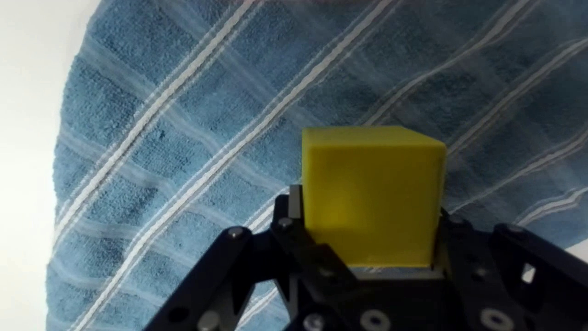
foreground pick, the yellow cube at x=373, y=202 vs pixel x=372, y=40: the yellow cube at x=373, y=202
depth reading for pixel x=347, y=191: 12 centimetres
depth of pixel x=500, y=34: 18 centimetres
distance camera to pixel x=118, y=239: 24 centimetres
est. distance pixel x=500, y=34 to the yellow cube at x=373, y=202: 14 centimetres
